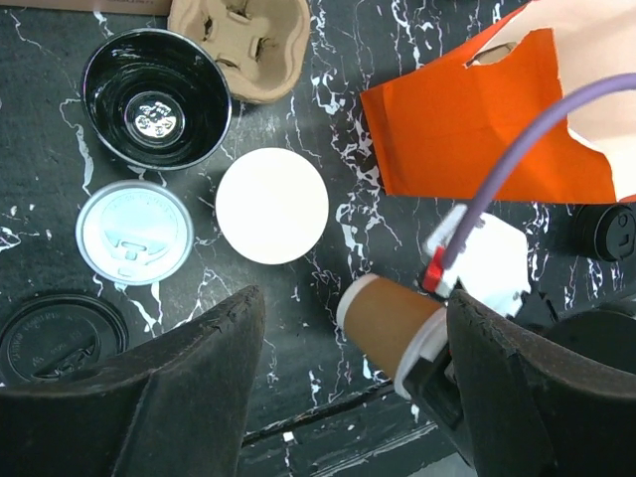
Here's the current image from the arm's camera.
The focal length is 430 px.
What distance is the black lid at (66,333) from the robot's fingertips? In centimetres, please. 30.0
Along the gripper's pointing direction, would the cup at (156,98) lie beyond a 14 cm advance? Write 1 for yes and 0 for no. 1
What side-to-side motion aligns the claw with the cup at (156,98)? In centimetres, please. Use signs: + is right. -16.6
